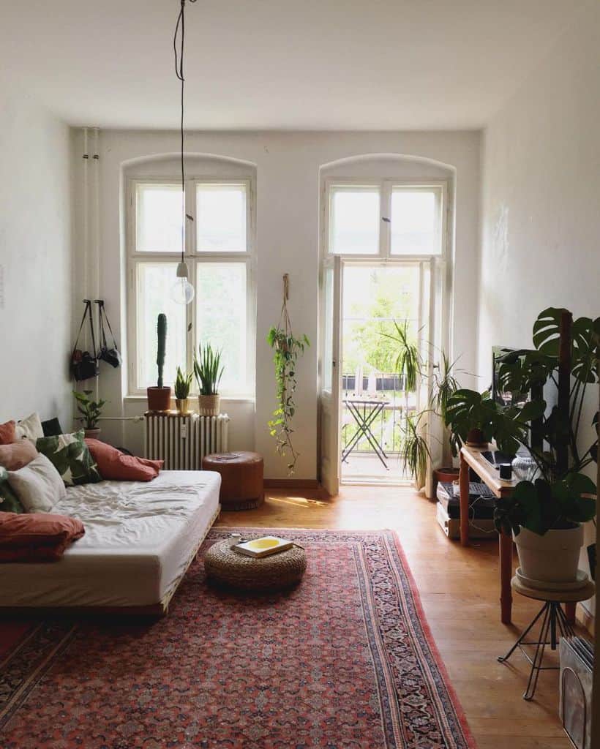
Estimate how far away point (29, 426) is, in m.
4.660
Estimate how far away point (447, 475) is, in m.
5.852
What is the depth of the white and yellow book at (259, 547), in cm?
393.4
